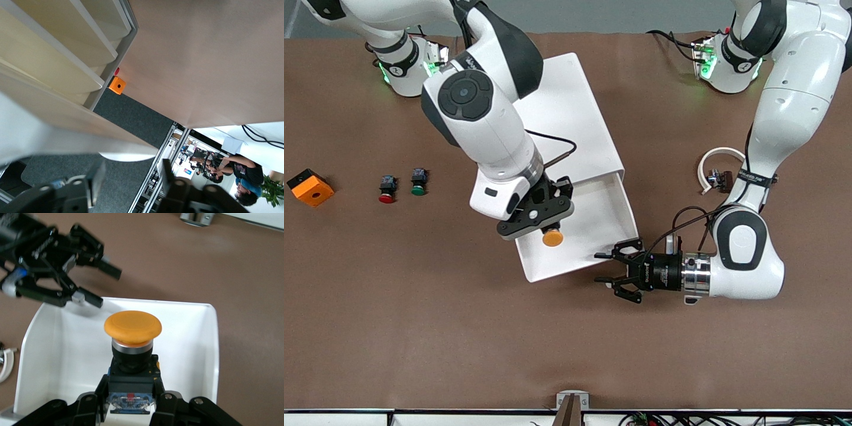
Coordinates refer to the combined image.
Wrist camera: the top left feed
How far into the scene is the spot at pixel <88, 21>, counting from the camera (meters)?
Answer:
approximately 0.274 m
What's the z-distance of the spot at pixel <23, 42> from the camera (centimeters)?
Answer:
approximately 23.4 cm
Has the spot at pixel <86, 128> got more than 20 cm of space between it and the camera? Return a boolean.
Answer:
false
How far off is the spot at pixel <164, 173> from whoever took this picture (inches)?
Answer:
approximately 5.1 in
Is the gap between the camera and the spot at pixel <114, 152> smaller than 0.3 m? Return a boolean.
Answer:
true
